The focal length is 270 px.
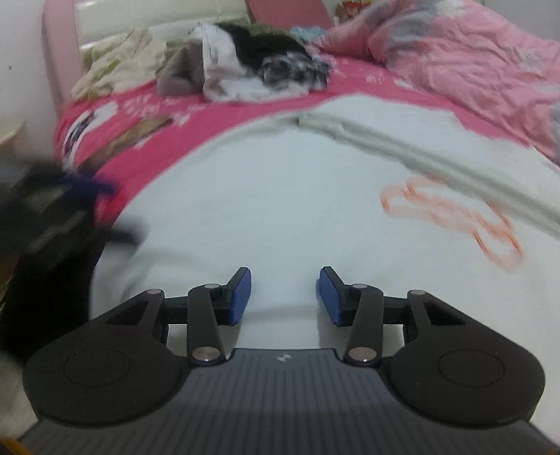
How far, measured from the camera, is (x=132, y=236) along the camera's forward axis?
7.55 inches

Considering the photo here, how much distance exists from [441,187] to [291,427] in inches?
9.89

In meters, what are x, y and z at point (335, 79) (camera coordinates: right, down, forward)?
(0.139, -0.368, 0.581)

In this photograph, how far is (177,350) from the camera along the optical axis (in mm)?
116

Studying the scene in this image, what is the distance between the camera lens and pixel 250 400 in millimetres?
44

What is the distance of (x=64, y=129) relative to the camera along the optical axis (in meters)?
0.48

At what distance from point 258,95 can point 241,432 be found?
1.629ft

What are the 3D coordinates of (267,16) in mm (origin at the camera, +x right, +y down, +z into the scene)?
(-63, -1015, 990)

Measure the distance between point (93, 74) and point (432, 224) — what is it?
96.1cm

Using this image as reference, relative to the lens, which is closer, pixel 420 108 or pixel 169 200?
pixel 169 200

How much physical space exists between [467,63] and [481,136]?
357 mm

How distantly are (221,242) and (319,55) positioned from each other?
3.531 feet

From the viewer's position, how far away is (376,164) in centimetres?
25.6

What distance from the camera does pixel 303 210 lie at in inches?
8.08

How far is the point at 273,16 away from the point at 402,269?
4.467 feet

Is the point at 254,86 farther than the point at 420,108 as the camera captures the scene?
Yes

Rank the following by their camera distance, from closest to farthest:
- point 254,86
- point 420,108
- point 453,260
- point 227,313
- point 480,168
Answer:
point 227,313 < point 453,260 < point 480,168 < point 420,108 < point 254,86

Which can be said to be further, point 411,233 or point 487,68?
point 487,68

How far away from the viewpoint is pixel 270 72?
457mm

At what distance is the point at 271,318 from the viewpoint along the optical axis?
0.14 m

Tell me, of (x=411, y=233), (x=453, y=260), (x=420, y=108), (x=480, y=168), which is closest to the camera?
(x=453, y=260)

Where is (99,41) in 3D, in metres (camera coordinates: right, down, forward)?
(-0.667, -0.669, 0.620)

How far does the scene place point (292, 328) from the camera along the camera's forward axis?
133mm
